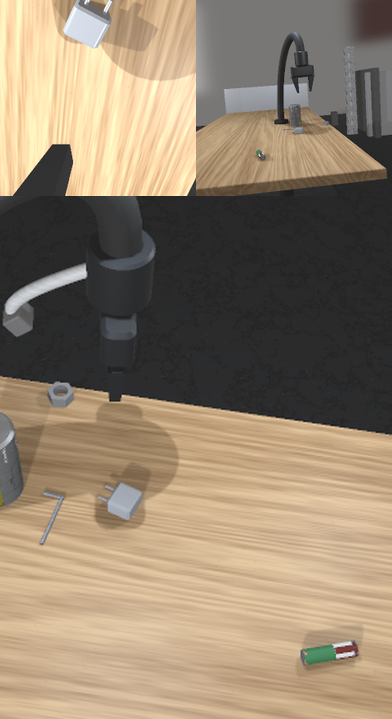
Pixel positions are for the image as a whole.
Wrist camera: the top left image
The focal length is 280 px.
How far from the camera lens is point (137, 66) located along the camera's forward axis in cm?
31.7

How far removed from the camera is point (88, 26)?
10.63 inches

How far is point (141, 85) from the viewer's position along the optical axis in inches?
13.06

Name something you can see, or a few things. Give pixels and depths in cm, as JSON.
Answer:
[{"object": "plug", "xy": [87, 21], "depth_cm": 26.8}]

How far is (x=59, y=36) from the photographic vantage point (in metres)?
0.306

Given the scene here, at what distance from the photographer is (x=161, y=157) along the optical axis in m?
0.399

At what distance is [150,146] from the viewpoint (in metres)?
0.388
